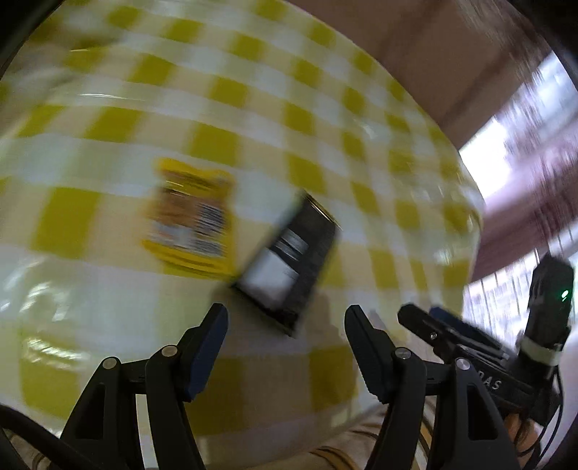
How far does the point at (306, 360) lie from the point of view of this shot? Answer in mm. 167
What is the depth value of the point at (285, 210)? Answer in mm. 220
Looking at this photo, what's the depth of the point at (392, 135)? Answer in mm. 383
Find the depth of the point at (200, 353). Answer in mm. 75
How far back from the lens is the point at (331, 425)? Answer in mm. 151
